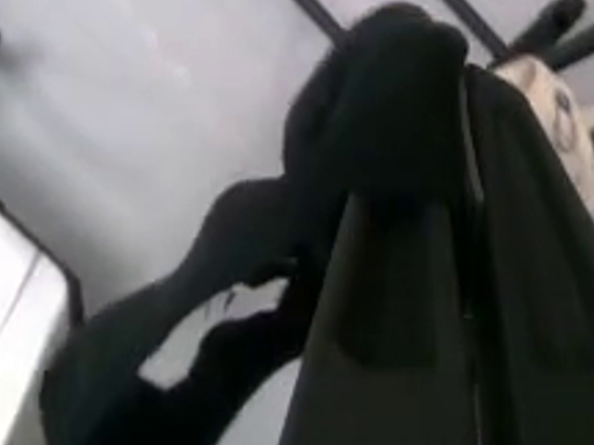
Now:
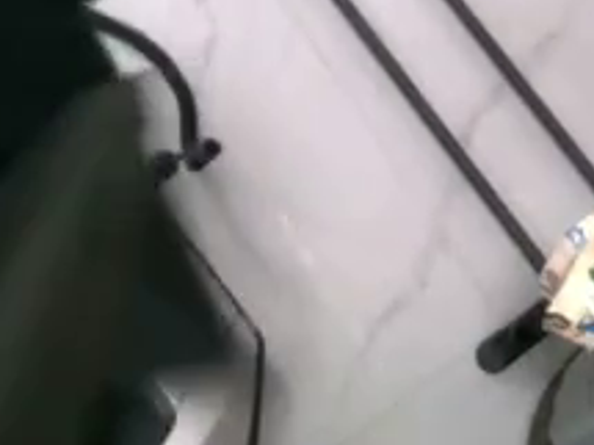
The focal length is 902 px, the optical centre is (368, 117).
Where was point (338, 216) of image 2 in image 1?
[167, 84]
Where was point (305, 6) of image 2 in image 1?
out of view
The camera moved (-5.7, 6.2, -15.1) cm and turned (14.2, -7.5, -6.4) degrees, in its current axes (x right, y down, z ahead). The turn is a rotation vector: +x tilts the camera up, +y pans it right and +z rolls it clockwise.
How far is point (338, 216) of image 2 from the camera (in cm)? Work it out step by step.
In image 1: (167, 84)
Lens distortion: small
Corrected for the turn = (167, 84) rotated by (-14.2, 7.5, 6.4) degrees = (278, 293)
Shift in y = 293 - 216 = 77 px
Pixels from centre = 293 - 117 = 176 px
Depth = (focal length * move down - pixels from centre * move ahead) / shift = (902 * 6.2 - 176 * (-15.1)) / 77 = (5592.4 - (-2657.6)) / 77 = 8250 / 77 = 107.1 cm
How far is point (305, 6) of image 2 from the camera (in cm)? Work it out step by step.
In image 1: out of view, so can't triangulate
Depth: about 119.4 cm
